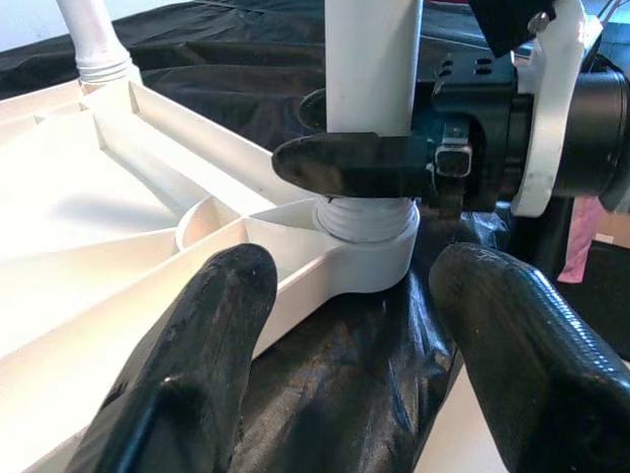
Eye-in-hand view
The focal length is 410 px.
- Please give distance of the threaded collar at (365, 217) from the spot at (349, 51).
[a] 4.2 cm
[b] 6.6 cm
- [b] 6.6 cm
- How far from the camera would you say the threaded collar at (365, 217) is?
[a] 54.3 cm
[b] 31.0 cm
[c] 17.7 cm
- [c] 17.7 cm
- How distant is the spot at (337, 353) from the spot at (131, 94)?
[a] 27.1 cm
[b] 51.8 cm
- [a] 27.1 cm
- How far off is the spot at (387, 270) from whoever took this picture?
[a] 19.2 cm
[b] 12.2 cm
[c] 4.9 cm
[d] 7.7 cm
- [a] 19.2 cm
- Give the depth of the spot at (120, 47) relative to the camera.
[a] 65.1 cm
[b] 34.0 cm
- [b] 34.0 cm
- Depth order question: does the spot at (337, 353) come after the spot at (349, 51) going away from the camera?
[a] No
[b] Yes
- [b] Yes
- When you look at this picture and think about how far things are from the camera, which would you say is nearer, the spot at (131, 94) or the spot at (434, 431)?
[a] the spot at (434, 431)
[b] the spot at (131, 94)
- [a] the spot at (434, 431)
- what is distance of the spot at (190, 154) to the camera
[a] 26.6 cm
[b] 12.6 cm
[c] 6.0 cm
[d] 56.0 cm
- [a] 26.6 cm
